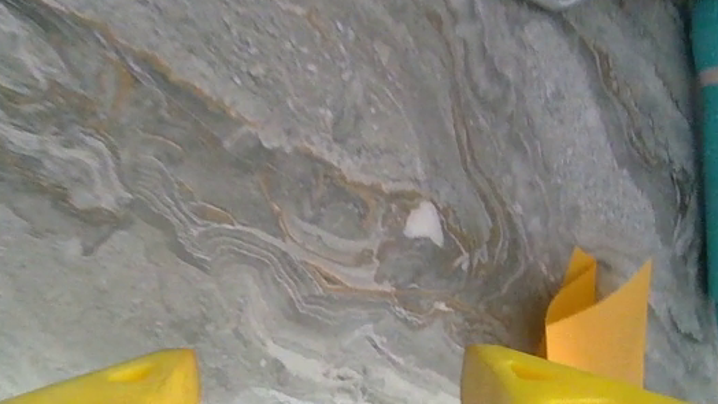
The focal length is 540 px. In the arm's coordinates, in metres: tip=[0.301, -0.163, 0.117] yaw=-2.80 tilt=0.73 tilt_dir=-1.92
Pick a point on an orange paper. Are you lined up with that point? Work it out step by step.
Orange paper: at (595, 337)
Where the gripper would land if it went straight down: (179, 303)
Offset right in the image: about 0.186 m
Offset up in the image: about -0.026 m
Image right, in the arm's axes = (cos(yaw), sin(yaw)) = (cos(-2.80), sin(-2.80)) = (-0.942, -0.335)
Image up, in the arm's axes = (-sin(yaw), cos(yaw)) = (0.335, -0.942)
Move = offset right * image right + offset up * image up = 0.186 * (-0.942, -0.335) + (-0.026) * (0.335, -0.942) = (-0.184, -0.038) m
New position = tip + move = (0.301, -0.163) + (-0.184, -0.038) = (0.117, -0.201) m
Length of the move = sqrt((-0.184)^2 + (-0.038)^2) = 0.188 m
Lined up (within 0.02 m)? 0.188 >= 0.02, so no
